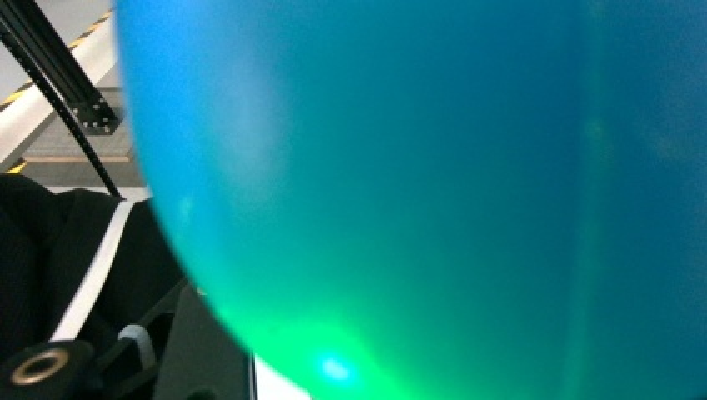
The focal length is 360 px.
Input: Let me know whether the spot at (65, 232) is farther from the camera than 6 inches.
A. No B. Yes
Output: B. Yes
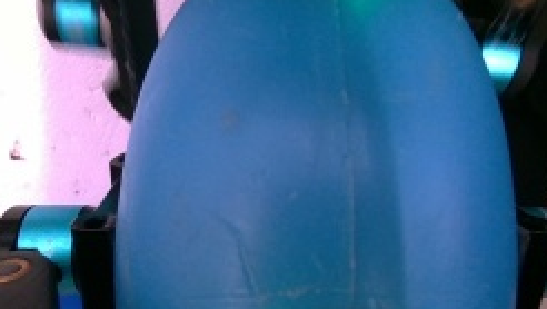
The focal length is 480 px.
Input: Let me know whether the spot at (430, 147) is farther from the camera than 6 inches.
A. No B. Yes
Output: A. No
